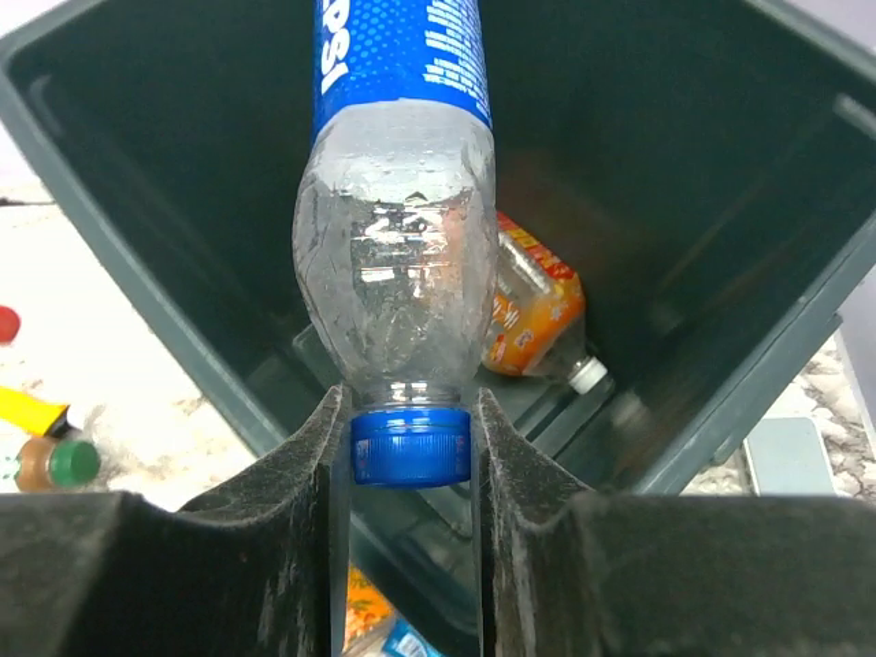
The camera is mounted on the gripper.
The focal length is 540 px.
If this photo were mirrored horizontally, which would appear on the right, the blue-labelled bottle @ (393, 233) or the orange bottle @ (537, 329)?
the blue-labelled bottle
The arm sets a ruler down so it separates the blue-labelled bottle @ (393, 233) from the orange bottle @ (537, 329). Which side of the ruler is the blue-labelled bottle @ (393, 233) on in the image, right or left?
left
